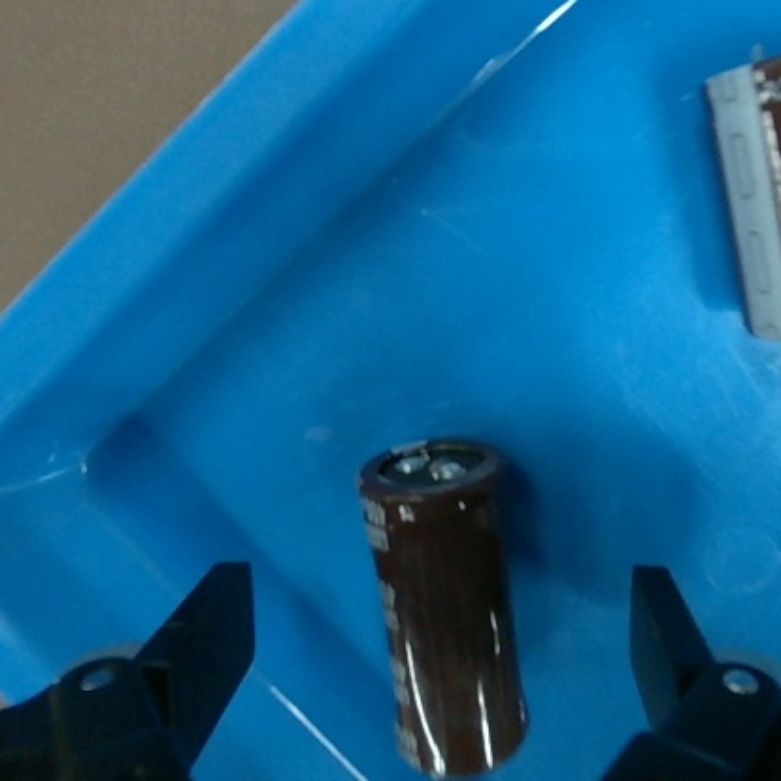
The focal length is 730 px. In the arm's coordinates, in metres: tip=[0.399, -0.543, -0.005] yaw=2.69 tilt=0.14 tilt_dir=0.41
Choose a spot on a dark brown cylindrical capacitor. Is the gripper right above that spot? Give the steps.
Dark brown cylindrical capacitor: pixel (429, 489)
Where the gripper would land: (441, 612)
Gap right in the image ≈ 0.003 m
Gap up in the image ≈ 0.040 m
Image right, in the arm's axes = (cos(yaw), sin(yaw)) = (cos(2.69), sin(2.69)) = (-0.900, 0.436)
Image up, in the arm's axes = (-sin(yaw), cos(yaw)) = (-0.436, -0.900)
Move = gap right × image right + gap up × image up = 0.003 × (-0.900, 0.436) + 0.040 × (-0.436, -0.900) = (-0.020, -0.035) m
Target = tip + move = (0.399, -0.543) + (-0.020, -0.035) = (0.379, -0.578) m
Length of the move = √((-0.020)² + (-0.035)²) = 0.040 m
Lined up (within 0.02 m)? 0.040 ≥ 0.02, so no
